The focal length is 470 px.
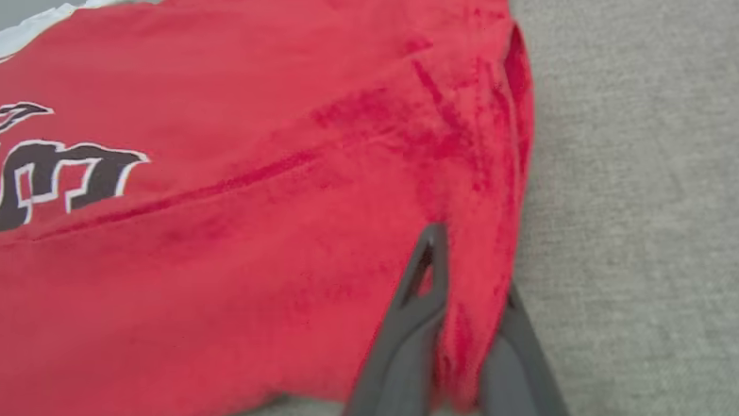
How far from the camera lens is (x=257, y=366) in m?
0.119

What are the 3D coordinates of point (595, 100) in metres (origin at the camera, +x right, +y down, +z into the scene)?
(0.069, -0.034, 0.133)

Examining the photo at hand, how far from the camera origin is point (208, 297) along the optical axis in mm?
131

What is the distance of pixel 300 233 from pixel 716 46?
0.465ft

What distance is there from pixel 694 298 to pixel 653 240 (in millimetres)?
17

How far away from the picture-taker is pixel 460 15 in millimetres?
163

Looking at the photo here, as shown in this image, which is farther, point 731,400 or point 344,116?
point 344,116

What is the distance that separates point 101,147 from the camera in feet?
0.633

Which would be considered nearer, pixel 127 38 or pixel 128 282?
pixel 128 282

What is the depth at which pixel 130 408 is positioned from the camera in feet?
0.421

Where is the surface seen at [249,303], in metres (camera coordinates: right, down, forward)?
(-0.030, 0.024, 0.126)

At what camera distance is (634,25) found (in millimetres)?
147

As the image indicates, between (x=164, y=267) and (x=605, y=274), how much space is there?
0.121 metres

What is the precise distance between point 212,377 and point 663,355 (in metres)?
0.107

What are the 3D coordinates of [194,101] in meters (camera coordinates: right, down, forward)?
(-0.068, -0.043, 0.199)

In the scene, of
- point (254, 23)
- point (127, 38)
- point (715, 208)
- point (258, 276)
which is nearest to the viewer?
point (715, 208)

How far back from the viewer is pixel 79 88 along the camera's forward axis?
241mm

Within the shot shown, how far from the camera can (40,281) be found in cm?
15.8

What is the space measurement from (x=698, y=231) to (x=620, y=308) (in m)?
0.029

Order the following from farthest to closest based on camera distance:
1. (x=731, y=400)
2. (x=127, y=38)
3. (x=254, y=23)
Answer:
(x=127, y=38) > (x=254, y=23) > (x=731, y=400)

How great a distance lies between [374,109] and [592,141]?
64mm

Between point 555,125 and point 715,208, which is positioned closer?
point 715,208

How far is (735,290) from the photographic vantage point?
0.090 m
